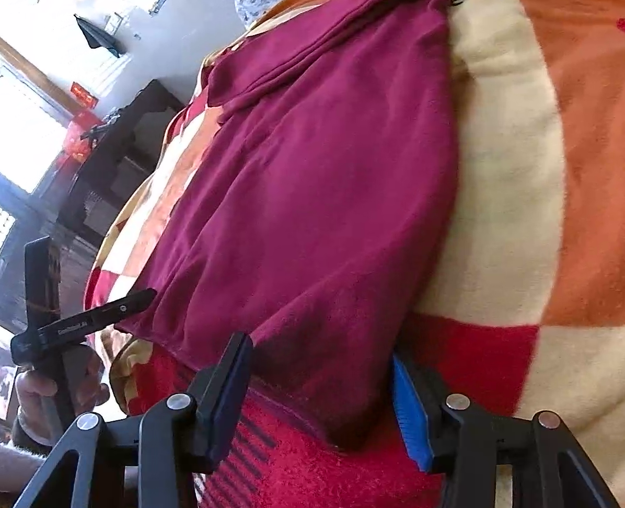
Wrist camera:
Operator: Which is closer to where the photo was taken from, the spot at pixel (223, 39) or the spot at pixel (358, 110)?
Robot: spot at pixel (358, 110)
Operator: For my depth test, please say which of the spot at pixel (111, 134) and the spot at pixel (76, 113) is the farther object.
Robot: spot at pixel (76, 113)
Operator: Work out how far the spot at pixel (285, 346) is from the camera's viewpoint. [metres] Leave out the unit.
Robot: 0.13
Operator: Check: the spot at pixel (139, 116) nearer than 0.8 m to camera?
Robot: no
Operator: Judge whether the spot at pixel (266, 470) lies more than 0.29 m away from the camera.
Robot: no
